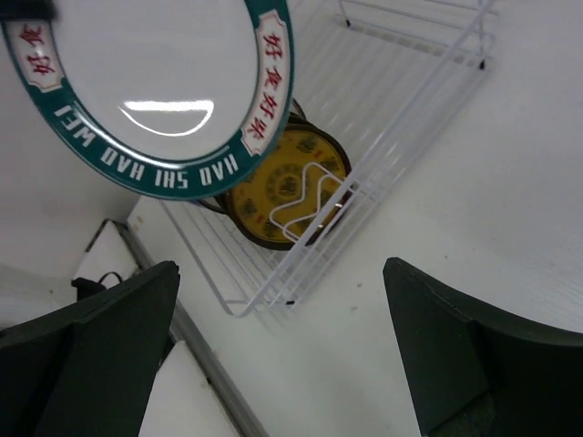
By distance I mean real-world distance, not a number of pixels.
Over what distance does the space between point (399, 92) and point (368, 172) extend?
11.5 centimetres

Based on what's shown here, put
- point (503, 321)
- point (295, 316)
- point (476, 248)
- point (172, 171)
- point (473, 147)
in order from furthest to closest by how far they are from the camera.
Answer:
point (295, 316) > point (473, 147) > point (476, 248) > point (172, 171) > point (503, 321)

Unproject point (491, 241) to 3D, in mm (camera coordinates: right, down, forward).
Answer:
(192, 20, 347)

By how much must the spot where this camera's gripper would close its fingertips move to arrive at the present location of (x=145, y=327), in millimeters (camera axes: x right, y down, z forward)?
(-43, 15, -33)

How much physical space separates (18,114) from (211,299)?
480 mm

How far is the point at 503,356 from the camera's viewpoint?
65 mm

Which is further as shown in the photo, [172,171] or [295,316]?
[295,316]

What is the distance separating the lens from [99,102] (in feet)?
0.763

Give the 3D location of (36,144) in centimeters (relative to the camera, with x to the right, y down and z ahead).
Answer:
(-48.0, -14.4, 66.6)

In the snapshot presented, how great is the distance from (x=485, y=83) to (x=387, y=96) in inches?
4.64

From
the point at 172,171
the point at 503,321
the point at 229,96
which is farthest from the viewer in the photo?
the point at 172,171

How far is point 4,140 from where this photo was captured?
2.071ft

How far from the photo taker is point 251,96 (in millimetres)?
210

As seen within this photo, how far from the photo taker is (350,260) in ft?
1.412

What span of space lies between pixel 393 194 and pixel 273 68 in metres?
0.266

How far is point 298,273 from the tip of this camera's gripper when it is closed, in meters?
0.324

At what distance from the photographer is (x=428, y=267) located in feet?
1.228

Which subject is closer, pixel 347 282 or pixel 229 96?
pixel 229 96

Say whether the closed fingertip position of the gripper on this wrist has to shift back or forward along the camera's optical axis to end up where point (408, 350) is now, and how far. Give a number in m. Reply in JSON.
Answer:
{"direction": "back", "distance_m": 0.030}

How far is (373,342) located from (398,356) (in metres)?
0.030

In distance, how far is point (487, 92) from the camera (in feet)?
1.298

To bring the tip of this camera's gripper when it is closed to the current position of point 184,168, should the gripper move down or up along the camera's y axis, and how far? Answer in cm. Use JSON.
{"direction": "up", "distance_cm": 5.4}

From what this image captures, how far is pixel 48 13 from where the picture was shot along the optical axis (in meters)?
0.213

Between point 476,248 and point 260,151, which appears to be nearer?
point 260,151

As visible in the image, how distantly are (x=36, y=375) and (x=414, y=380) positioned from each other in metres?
0.102

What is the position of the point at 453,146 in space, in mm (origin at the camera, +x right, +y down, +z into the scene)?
(179, -84, 400)

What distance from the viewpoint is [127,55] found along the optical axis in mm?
221
